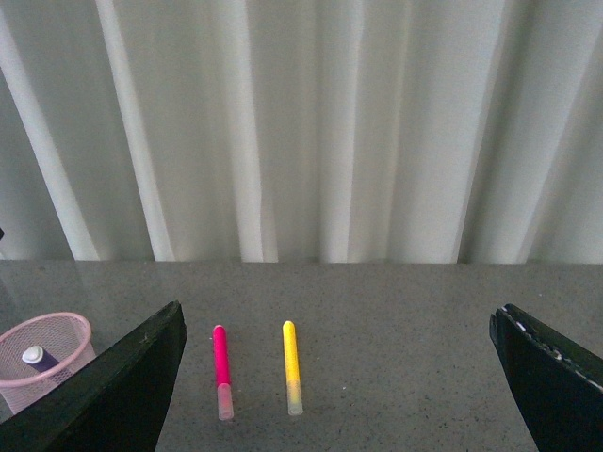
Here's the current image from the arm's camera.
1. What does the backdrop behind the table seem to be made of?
It seems to be made of pale grey fabric, like a curtain.
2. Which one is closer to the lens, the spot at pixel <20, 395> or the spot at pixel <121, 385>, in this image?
the spot at pixel <121, 385>
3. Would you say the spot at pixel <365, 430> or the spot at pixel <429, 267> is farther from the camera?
the spot at pixel <429, 267>
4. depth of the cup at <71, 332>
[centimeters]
39.4 cm
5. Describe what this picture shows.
A pink marker and a yellow marker lie on a dark grey surface near a pink mesh container with a dark, white-ended item in it, with a pale curtain behind and black gripper fingers at the sides.
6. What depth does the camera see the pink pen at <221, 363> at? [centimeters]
44.2 cm
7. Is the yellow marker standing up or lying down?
Lying down
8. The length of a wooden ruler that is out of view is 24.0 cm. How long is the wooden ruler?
The wooden ruler is 24.0 cm long.
